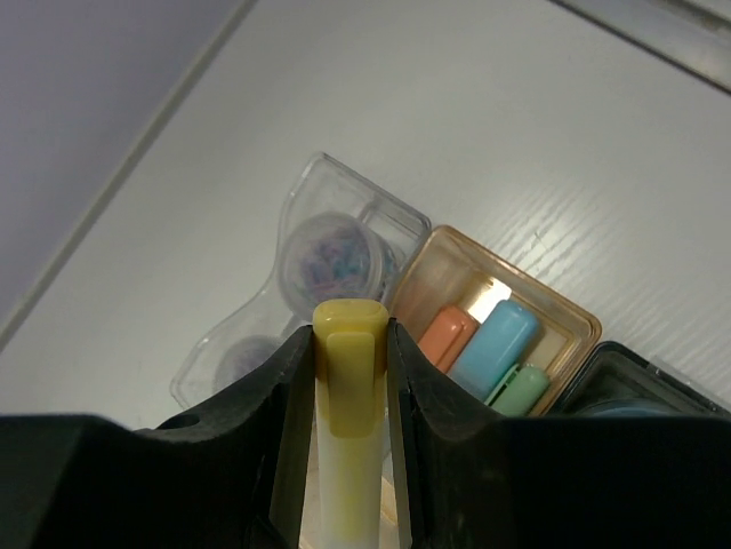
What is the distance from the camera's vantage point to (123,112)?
399 millimetres

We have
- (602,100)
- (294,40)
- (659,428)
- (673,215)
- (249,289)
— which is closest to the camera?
(659,428)

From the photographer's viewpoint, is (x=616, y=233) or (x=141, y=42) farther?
(x=141, y=42)

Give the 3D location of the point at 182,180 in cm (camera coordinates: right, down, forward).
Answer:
(-15.5, -8.2, 37.6)

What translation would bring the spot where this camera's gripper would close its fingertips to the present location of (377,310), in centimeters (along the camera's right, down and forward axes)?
(0.8, -0.9, -0.6)

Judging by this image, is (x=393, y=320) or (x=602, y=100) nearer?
(x=393, y=320)

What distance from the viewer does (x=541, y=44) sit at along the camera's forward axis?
26.4cm

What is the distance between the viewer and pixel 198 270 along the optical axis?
0.350 metres

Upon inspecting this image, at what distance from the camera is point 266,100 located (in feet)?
1.151

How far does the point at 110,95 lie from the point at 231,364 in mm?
284

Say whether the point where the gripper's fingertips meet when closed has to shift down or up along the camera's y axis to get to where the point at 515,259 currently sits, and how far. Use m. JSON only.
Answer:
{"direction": "up", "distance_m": 0.029}

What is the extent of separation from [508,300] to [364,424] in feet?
0.342

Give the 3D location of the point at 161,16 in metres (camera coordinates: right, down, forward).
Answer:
(-0.169, -0.214, 0.366)

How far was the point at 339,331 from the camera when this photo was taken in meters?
0.138

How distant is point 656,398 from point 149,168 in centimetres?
40.4

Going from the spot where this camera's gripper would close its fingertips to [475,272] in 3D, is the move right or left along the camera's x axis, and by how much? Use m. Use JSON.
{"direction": "right", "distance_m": 0.059}

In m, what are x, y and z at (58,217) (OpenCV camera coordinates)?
(-0.295, -0.057, 0.427)

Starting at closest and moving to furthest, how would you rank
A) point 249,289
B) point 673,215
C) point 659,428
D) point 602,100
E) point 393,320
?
point 659,428
point 393,320
point 673,215
point 602,100
point 249,289

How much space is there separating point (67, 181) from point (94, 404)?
202 mm

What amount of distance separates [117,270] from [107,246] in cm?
2.8

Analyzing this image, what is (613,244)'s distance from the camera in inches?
9.03

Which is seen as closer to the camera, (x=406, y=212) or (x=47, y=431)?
(x=47, y=431)

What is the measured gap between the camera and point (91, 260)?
40.9cm

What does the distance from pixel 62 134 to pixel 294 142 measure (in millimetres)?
212

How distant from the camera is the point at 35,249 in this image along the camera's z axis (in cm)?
43.4

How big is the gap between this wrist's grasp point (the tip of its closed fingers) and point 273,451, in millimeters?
73

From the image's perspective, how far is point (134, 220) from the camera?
0.394 m
